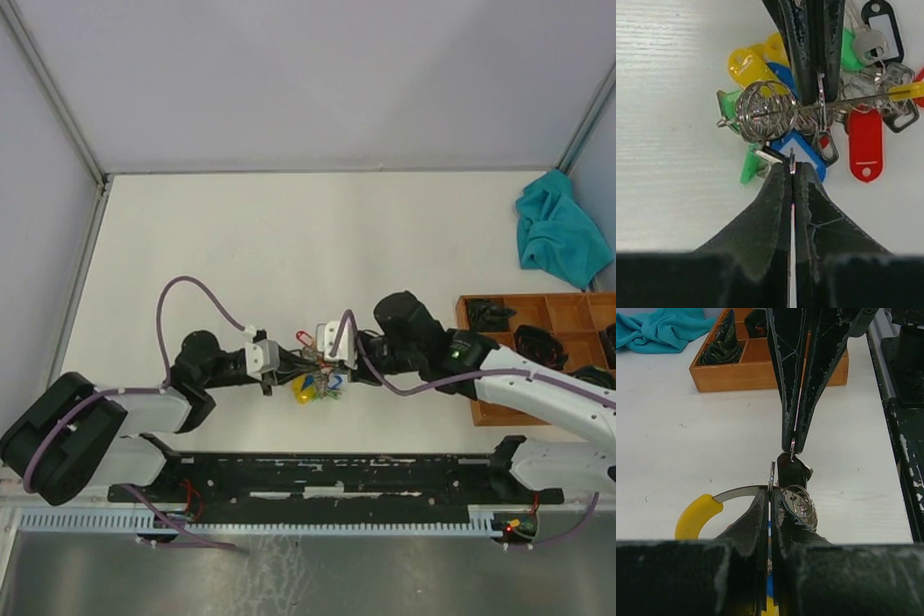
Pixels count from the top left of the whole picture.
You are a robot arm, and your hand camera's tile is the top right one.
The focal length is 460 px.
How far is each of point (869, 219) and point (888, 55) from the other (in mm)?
107

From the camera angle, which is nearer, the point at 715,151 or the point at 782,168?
the point at 782,168

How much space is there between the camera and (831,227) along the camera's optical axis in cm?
9.2

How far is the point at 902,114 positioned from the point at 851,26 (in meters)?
0.07

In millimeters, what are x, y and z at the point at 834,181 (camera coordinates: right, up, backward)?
(42, -17, -290)

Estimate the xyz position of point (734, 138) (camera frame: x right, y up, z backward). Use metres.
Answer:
(-0.021, 0.010, -0.283)

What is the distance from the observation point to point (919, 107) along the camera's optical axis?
298 millimetres

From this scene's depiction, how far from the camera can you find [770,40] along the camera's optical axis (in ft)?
0.93

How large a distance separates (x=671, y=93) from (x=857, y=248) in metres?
0.22

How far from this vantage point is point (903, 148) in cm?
29.7

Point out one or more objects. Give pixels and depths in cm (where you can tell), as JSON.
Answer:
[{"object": "keyring", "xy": [765, 113]}, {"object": "coloured plastic key tags", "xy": [866, 147], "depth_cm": 28.9}]

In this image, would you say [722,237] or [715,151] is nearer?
[722,237]

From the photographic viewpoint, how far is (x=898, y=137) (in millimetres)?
296

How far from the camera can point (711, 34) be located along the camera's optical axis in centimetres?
28.1

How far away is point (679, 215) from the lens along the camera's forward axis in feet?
0.92

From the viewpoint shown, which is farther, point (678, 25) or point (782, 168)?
point (678, 25)

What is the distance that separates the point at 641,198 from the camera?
0.28m
